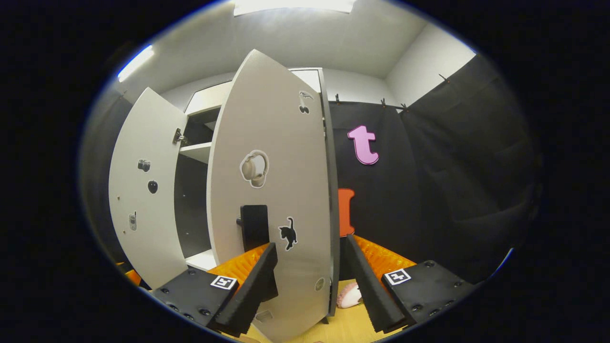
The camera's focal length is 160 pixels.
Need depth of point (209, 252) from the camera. 505 millimetres
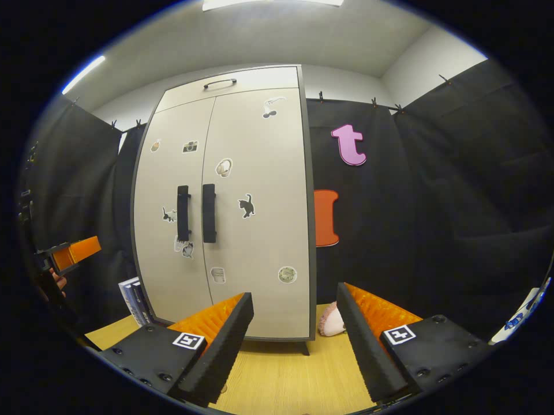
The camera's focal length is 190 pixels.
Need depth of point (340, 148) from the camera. 952 millimetres
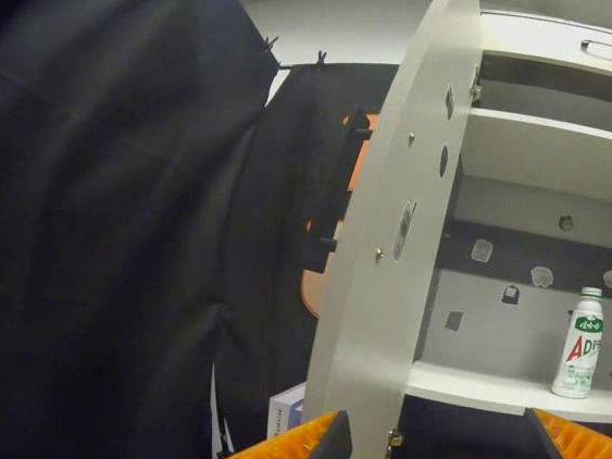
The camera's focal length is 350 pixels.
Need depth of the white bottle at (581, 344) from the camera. 363 millimetres
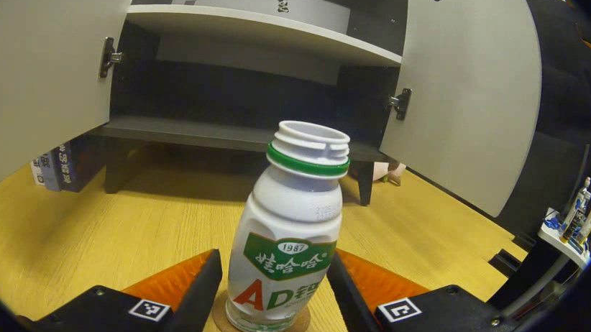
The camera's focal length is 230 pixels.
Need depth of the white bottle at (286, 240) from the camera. 97 millimetres
